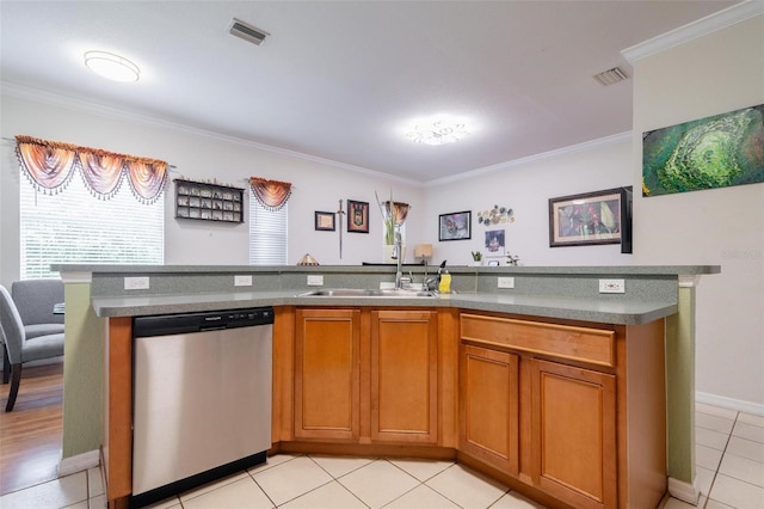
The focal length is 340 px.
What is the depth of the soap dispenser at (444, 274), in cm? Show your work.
Edge pixels: (446, 259), (444, 293)
True size ≈ 23.3 cm
Apparent size = √((446 − 444)² + (293 − 259)²) = 34 px
Depth = focal length × true size ÷ apparent size = 340 × 23.3 ÷ 34 = 233.0 cm
